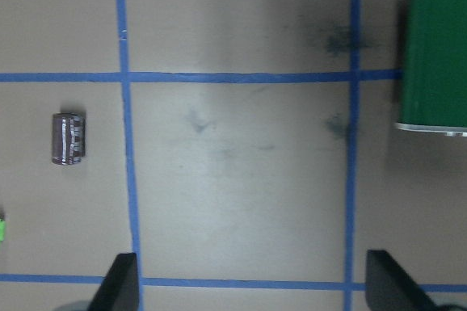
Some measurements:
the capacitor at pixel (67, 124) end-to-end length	5.4 centimeters
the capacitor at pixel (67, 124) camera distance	39.1 centimeters
